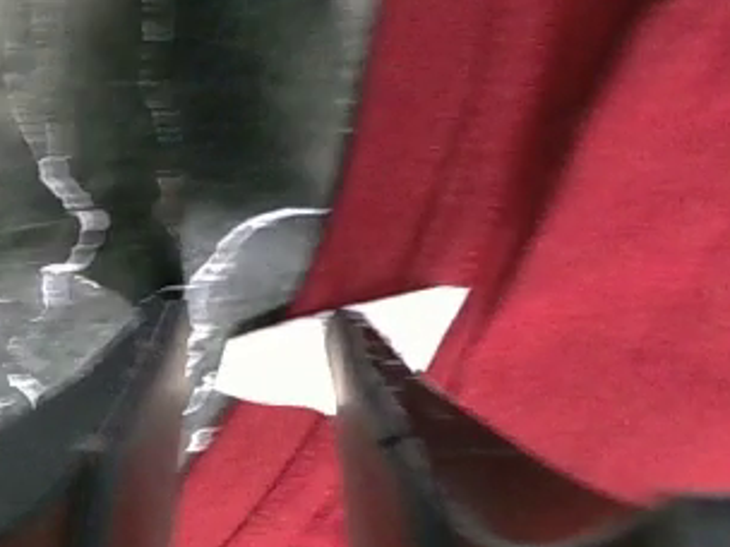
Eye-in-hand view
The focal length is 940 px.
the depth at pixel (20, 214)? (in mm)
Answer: Around 133 mm
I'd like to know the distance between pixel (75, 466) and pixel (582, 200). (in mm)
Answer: Around 92 mm
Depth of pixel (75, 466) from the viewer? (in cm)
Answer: Around 8.2 cm
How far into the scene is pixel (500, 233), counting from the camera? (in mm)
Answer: Around 148 mm
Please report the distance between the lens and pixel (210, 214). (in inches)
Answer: Around 5.5 in
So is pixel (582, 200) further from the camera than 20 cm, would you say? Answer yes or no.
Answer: No
